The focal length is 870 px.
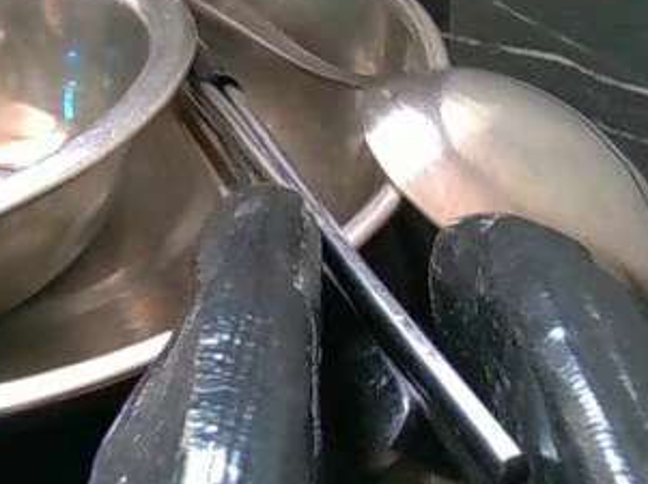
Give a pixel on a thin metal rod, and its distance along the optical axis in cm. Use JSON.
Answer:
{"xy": [360, 278], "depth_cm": 10.9}

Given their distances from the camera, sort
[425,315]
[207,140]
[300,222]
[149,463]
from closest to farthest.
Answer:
[149,463] → [300,222] → [425,315] → [207,140]

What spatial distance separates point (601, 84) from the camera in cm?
22.9

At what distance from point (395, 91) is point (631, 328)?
109 millimetres

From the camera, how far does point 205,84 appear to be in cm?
16.3

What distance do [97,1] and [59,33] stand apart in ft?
0.045

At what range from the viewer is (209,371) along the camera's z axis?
0.065 metres

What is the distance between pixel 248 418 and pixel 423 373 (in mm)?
28

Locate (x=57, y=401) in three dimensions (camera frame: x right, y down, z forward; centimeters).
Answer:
(-3.5, 2.1, 11.3)

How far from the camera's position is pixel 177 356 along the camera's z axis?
0.066 m

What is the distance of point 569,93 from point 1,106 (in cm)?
14.0

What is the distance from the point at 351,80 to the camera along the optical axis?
19.2 cm

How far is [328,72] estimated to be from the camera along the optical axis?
0.197m

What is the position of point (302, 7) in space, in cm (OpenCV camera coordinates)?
(-0.5, -6.1, 22.5)

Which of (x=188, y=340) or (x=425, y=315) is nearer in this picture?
(x=188, y=340)

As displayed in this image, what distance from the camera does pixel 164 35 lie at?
0.163 metres

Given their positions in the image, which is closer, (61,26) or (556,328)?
(556,328)

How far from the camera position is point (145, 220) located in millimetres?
166
